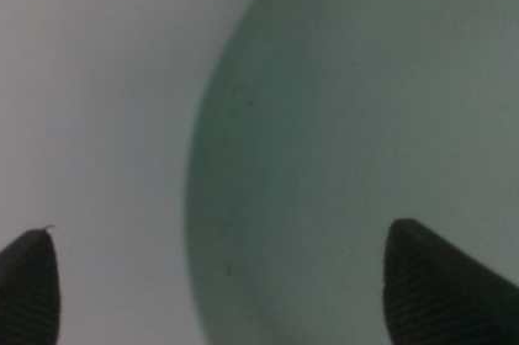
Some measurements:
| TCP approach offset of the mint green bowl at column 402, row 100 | 6.5 cm |
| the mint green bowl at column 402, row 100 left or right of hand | right |
